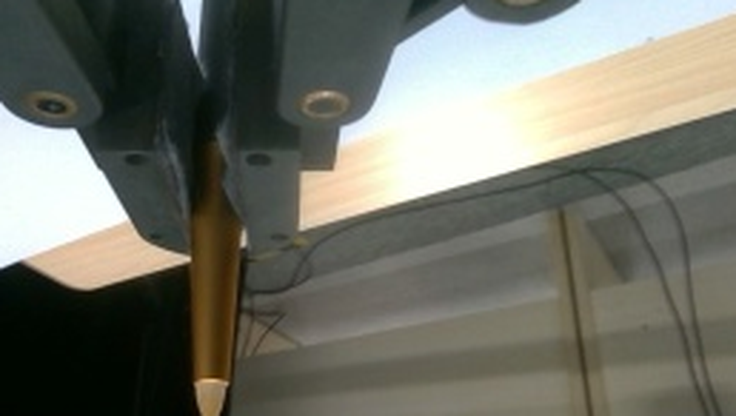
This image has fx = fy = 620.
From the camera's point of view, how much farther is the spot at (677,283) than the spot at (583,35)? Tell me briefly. The spot at (677,283) is 99.9 centimeters farther back.
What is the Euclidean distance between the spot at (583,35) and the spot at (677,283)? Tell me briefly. I get 114.8 centimeters.
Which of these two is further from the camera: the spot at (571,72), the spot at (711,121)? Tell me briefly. The spot at (711,121) is more distant.
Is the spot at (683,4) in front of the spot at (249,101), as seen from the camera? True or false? false
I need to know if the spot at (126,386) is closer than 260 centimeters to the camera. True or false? true
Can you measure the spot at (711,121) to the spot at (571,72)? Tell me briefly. Just about 114.9 centimeters.
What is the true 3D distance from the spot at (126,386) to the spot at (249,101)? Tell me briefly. Close to 153.3 centimeters.
